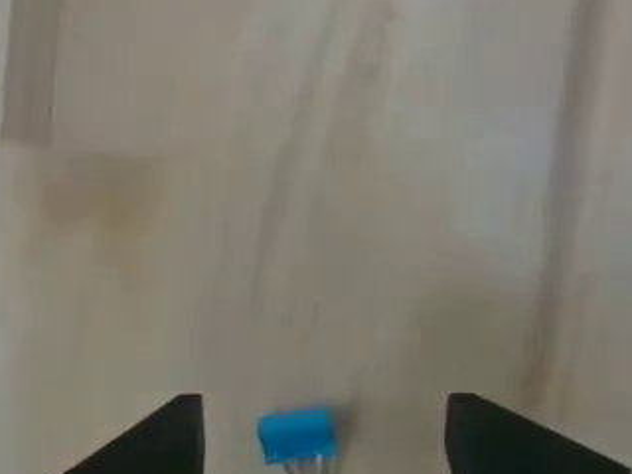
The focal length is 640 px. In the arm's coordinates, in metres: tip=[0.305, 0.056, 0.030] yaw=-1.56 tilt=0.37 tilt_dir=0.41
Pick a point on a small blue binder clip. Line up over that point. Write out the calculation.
Small blue binder clip: at (301, 437)
Spot straight below the gripper: (334, 399)
Gap right in the picture: about -0.006 m
Gap up in the picture: about -0.008 m
Picture right, in the arm's axes = (cos(yaw), sin(yaw)) = (cos(-1.56), sin(-1.56)) = (0.011, -1.000)
Picture up, in the arm's axes = (-sin(yaw), cos(yaw)) = (1.000, 0.011)
Move = gap right * picture right + gap up * picture up = -0.006 * (0.011, -1.000) + (-0.008) * (1.000, 0.011) = (-0.008, 0.006) m
New position = tip + move = (0.305, 0.056) + (-0.008, 0.006) = (0.297, 0.062) m
Length of the move = sqrt((-0.008)^2 + 0.006^2) = 0.010 m
Lined up before moving (within 0.02 m)? 0.010 < 0.02, so yes
